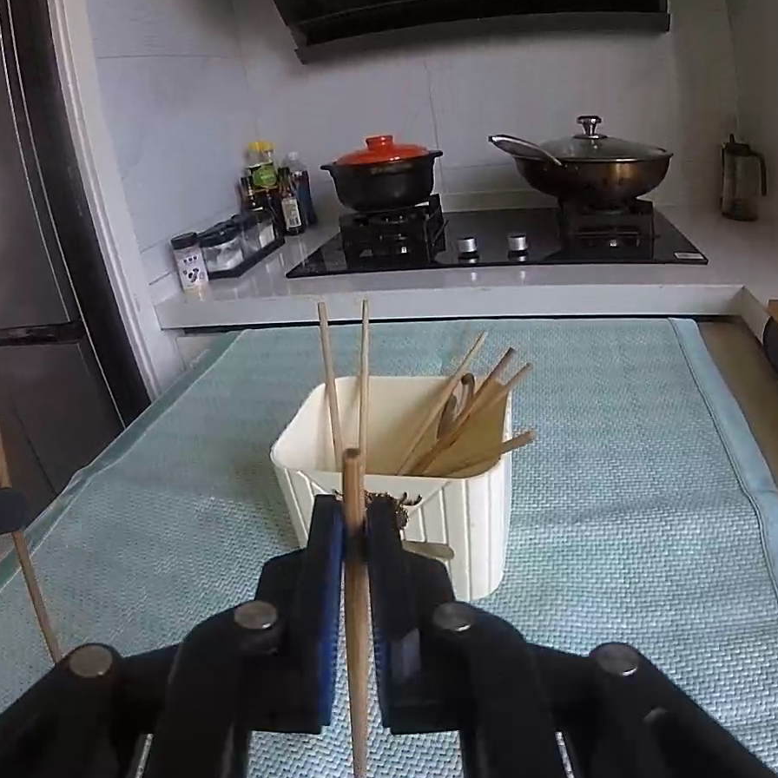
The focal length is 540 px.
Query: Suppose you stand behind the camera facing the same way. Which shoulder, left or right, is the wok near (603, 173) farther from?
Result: Left
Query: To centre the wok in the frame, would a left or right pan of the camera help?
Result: Right
